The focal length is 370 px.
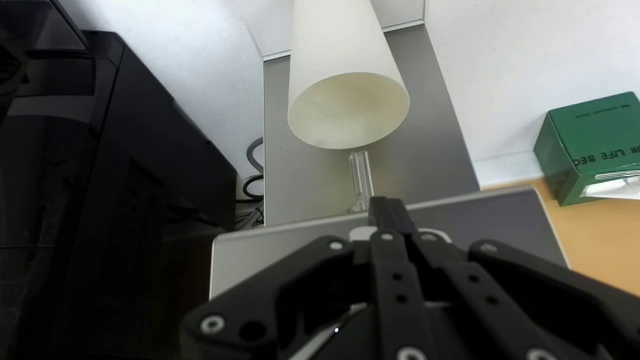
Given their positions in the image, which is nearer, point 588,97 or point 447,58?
point 447,58

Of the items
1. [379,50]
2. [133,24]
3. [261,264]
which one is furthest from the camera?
[133,24]

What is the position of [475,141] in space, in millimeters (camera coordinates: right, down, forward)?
(262, -69, 626)

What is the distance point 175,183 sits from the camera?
45.1 cm

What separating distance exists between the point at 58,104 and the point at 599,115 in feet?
2.237

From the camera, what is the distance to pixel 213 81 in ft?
1.505

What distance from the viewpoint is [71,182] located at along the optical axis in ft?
0.998

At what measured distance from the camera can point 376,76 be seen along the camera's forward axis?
24.3 centimetres

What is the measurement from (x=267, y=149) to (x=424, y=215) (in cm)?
19.5

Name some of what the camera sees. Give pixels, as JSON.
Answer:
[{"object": "clear spout", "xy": [361, 172]}]

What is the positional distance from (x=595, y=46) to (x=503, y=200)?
0.406 m

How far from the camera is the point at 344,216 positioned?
20.9cm

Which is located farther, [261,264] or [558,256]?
[261,264]

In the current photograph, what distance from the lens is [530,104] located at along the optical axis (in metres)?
0.550

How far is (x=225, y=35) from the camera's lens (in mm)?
402

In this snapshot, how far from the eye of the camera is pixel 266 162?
34.8cm

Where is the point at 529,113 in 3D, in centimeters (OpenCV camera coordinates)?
(32.2, -10.6, 57.0)

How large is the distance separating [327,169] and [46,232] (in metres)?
0.225
